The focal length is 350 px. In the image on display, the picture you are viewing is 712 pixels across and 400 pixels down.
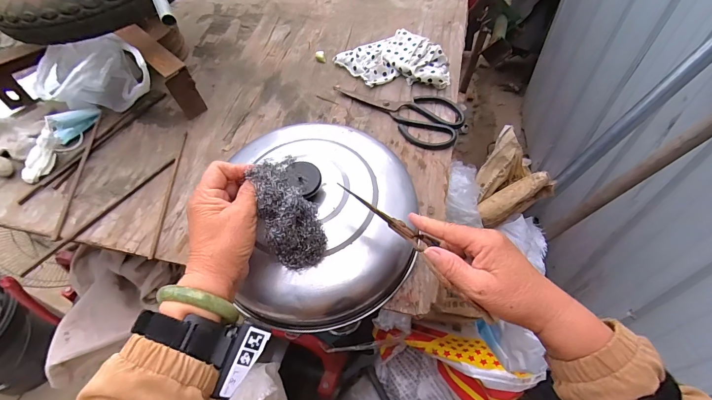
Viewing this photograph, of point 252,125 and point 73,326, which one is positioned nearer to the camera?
point 252,125

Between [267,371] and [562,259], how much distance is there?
3.427 ft

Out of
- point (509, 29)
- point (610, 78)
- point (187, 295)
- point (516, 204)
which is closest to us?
point (187, 295)

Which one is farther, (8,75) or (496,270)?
(8,75)

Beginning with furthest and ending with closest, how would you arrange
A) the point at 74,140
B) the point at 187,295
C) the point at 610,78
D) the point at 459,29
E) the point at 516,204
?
the point at 610,78 → the point at 516,204 → the point at 459,29 → the point at 74,140 → the point at 187,295

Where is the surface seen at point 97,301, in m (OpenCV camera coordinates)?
(-0.569, 0.223, 0.767)

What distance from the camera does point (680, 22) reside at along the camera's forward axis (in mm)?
875

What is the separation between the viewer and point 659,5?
0.951m

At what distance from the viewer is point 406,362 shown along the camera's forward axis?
105.6 cm

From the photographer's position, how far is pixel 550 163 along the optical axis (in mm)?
1559

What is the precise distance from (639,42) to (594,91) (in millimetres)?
248

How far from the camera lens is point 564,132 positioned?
145.4cm

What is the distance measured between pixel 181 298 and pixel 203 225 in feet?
0.213

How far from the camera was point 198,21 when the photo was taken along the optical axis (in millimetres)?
752

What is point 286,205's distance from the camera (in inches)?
13.04

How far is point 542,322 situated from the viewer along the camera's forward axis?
0.979 feet

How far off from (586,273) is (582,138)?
514 mm

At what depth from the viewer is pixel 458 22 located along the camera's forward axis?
2.300 feet

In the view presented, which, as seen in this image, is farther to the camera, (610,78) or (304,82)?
(610,78)

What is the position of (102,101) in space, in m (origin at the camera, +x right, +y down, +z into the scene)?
(-0.430, -0.168, 0.592)

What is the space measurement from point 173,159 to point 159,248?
159mm

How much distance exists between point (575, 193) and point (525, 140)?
756 mm

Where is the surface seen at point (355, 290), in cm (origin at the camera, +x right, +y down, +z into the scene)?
(0.0, 10.0, 38.4)
